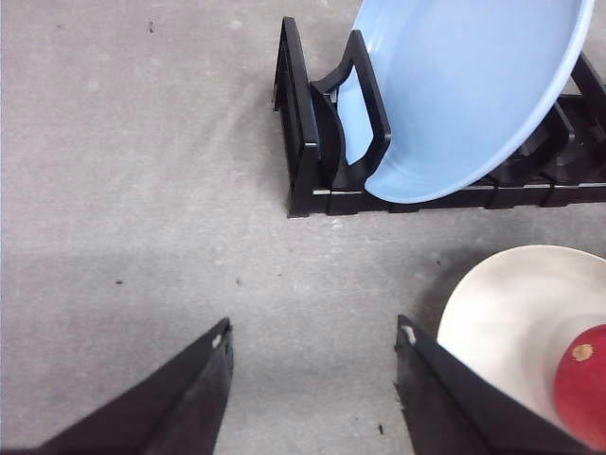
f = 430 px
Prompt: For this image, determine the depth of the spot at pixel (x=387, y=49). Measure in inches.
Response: About 14.1 in from the camera.

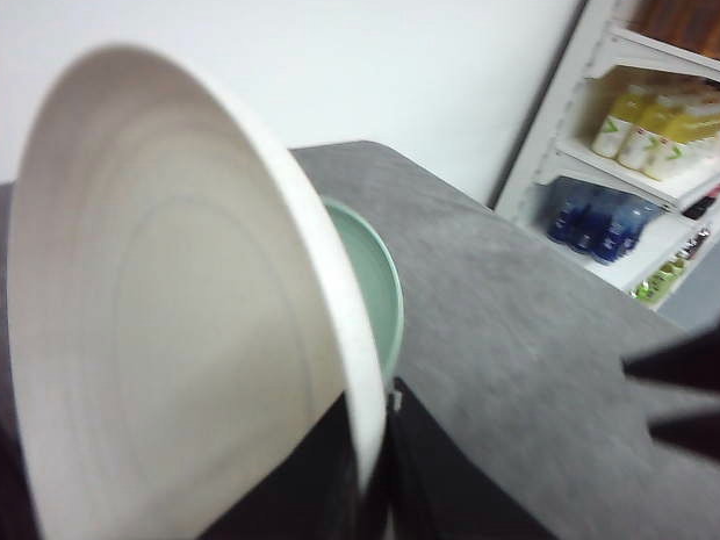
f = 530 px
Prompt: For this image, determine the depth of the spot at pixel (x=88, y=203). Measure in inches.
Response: About 7.6 in from the camera.

